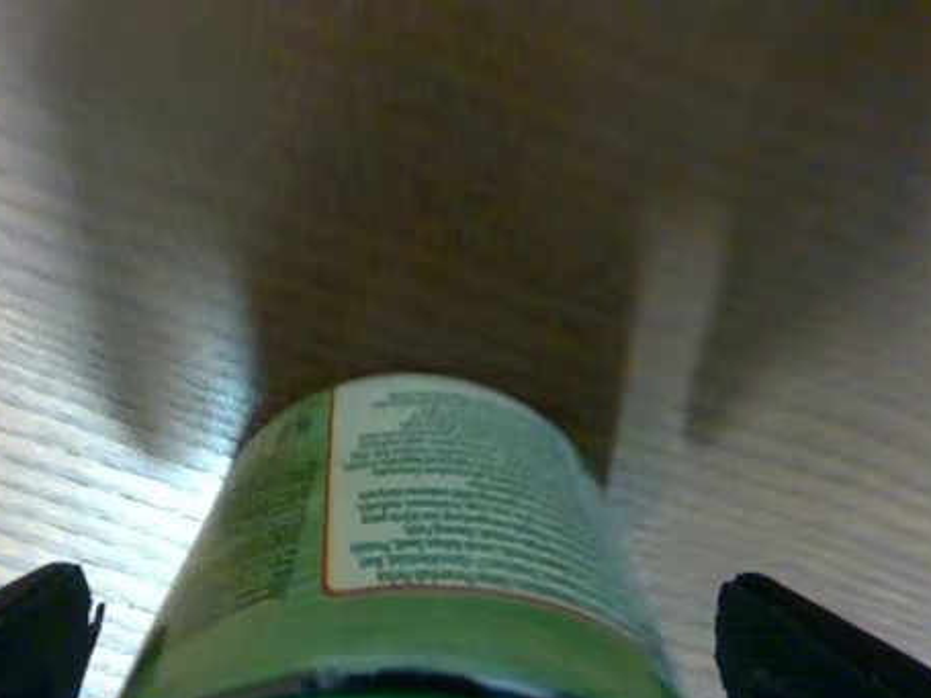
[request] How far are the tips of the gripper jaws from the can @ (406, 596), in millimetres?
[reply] 36 mm
